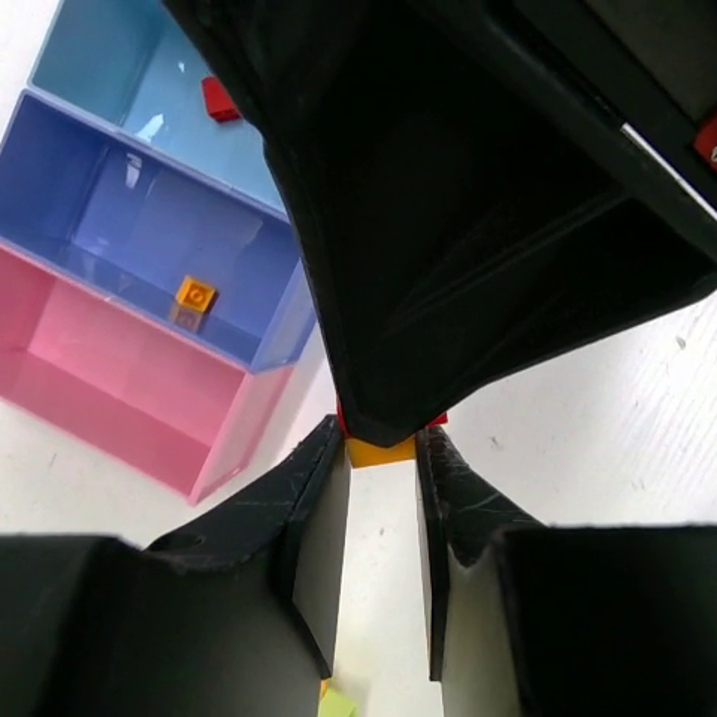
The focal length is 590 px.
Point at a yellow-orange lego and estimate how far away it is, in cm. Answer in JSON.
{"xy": [380, 453], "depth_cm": 13.2}
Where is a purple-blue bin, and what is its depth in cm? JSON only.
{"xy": [117, 209], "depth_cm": 35.3}
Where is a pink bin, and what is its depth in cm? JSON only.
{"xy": [72, 366], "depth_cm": 36.3}
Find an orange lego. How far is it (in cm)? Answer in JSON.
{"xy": [191, 299], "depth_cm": 34.3}
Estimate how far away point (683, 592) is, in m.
0.032
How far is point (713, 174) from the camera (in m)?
0.068
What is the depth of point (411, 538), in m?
0.075
